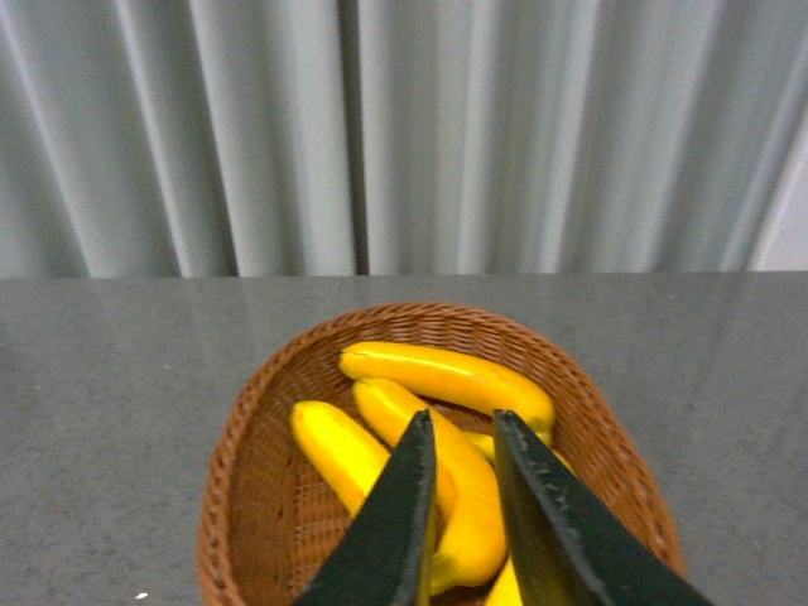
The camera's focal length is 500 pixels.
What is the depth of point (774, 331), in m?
0.54
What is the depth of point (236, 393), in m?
0.45
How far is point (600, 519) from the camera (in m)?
0.07
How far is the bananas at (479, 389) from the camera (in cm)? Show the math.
Actual span ≈ 17.1 cm
Edges: (350, 346), (554, 414)
Span in the image = √((554 - 350)² + (414 - 346)²) = 215 px
Distance from the camera = focal length × actual span / span in the image = 500 × 17.1 / 215 = 39.8 cm
